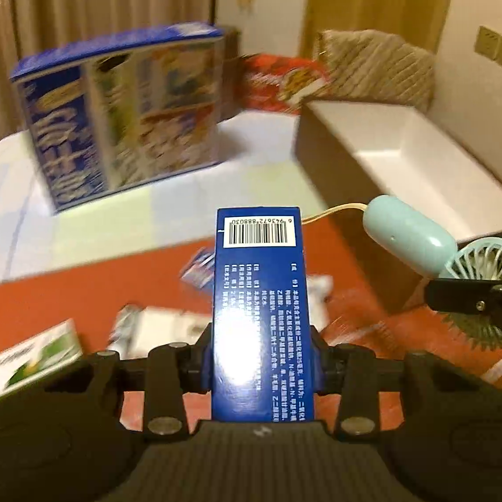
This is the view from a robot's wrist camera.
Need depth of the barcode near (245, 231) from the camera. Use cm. about 13.7 cm
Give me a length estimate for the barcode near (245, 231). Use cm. about 2.9 cm
